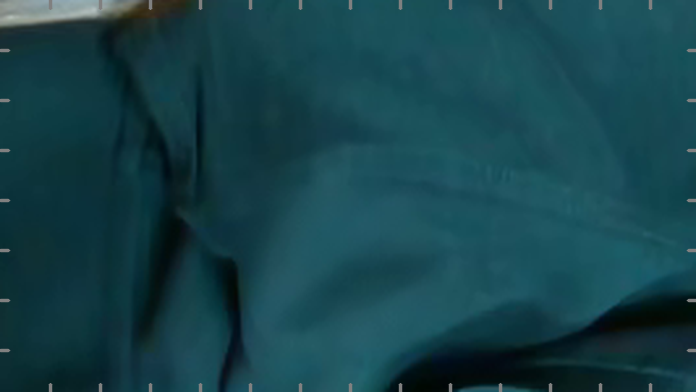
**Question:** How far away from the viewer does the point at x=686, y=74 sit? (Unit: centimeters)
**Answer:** 25.3

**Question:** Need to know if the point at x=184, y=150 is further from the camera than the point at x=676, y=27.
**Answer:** no

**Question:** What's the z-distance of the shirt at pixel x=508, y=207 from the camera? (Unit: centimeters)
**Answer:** 23.0

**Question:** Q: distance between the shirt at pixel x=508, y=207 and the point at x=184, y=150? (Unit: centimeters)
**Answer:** 8.7

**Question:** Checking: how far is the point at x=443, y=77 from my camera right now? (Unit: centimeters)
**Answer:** 21.9

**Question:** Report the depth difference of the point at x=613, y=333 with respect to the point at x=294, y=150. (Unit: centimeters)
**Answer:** 4.1

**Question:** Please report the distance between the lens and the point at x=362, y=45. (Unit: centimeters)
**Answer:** 21.2

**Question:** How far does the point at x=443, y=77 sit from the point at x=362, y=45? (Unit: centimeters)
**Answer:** 2.3

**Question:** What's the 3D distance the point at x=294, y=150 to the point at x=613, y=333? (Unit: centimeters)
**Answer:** 11.4

